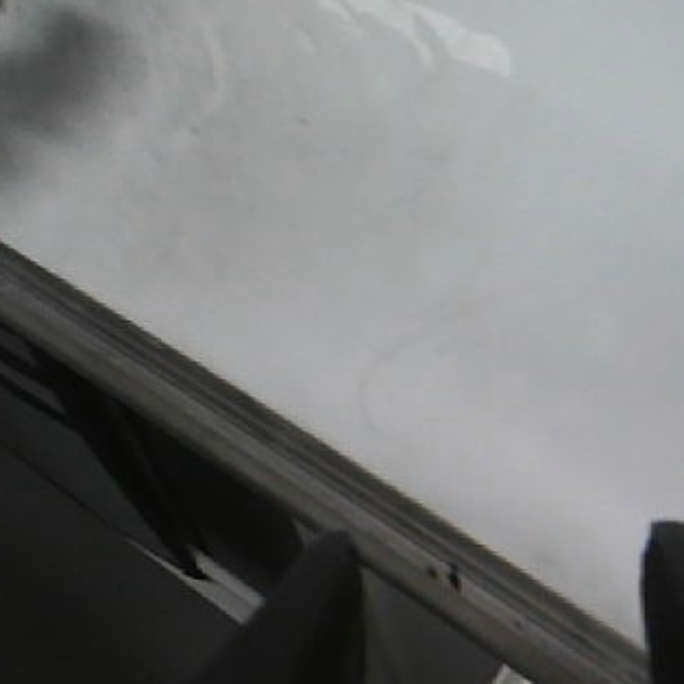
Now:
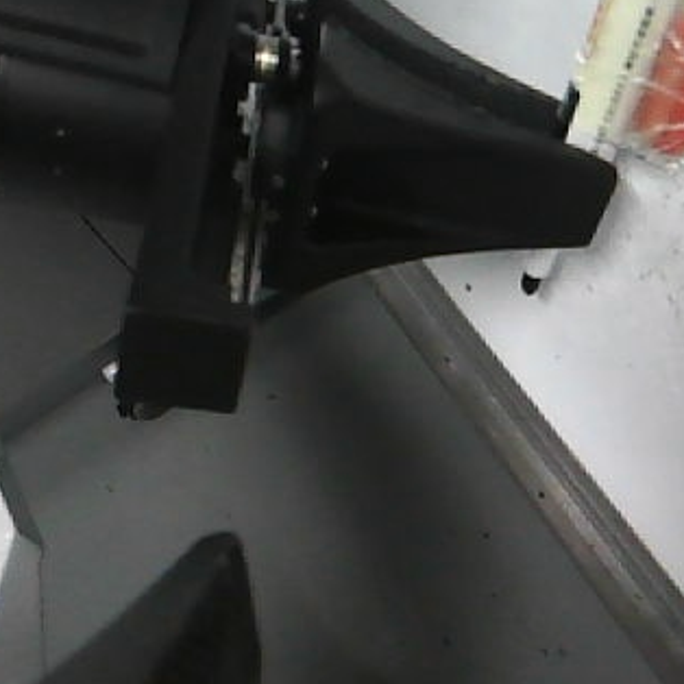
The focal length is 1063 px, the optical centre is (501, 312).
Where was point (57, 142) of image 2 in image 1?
moved
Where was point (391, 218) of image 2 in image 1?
out of view
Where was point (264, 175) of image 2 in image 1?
out of view
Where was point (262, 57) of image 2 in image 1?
out of view
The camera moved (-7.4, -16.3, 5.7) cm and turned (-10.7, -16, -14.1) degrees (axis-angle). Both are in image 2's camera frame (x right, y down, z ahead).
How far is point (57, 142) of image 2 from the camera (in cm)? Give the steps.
Same point in image 1: it moved, so can't triangulate
Depth by eye ~ 19.7 cm
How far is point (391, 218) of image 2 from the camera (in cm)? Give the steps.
Same point in image 1: out of view, so can't triangulate
Depth by eye ~ 22.7 cm
